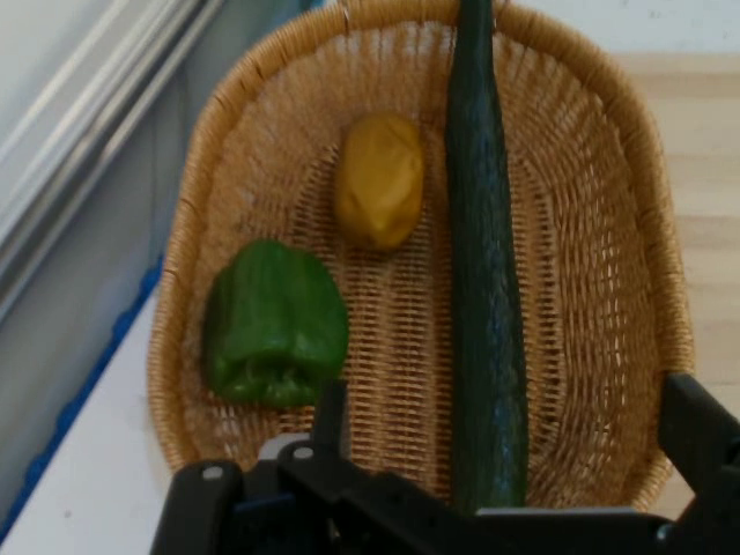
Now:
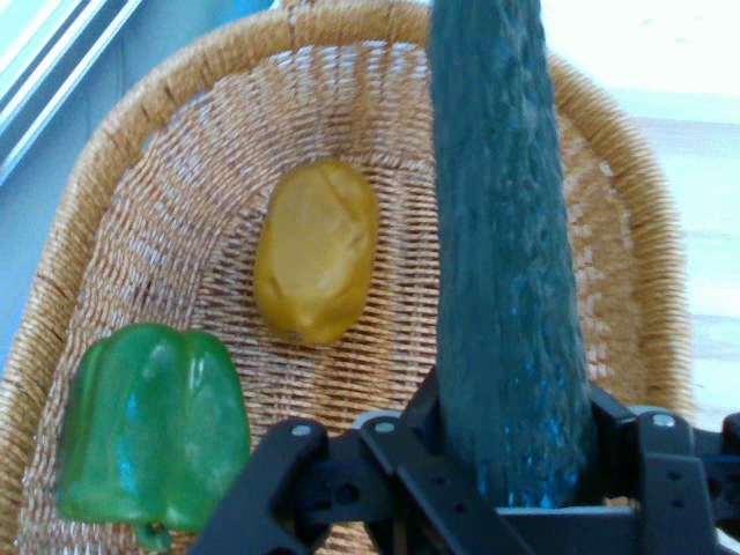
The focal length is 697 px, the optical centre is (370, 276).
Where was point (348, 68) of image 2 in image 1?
[389, 47]
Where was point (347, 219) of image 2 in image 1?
[403, 148]
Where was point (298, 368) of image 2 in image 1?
[370, 273]
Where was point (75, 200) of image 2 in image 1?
[201, 147]
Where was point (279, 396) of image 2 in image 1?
[357, 294]
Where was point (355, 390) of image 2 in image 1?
[417, 286]
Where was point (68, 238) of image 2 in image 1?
[198, 174]
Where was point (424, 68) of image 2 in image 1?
[449, 40]
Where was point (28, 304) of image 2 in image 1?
[176, 219]
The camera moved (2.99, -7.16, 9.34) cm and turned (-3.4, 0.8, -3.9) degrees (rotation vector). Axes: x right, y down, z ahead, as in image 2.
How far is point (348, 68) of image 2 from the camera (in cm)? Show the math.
Same point in image 1: (389, 47)
Lens distortion: small
Without the rotation = (389, 47) rotated by (3.4, -0.8, 3.9) degrees = (397, 2)
Shift in y = 2 - 68 = -66 px
Pixels from centre = 2 - 276 = -274 px
Depth = (focal length * move down - pixels from centre * move ahead) / shift = (697 * (-7.16) - (-274) * 9.34) / (-66) = (-4990.52 - (-2559.16)) / (-66) = -2431.36 / (-66) = 36.8 cm
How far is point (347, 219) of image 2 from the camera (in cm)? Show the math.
Same point in image 1: (403, 148)
Lens distortion: small
Without the rotation = (403, 148) rotated by (3.4, -0.8, 3.9) degrees = (404, 107)
Shift in y = 107 - 219 = -112 px
Pixels from centre = 107 - 276 = -169 px
Depth = (focal length * move down - pixels from centre * move ahead) / shift = (697 * (-7.16) - (-169) * 9.34) / (-112) = (-4990.52 - (-1578.46)) / (-112) = -3412.06 / (-112) = 30.5 cm
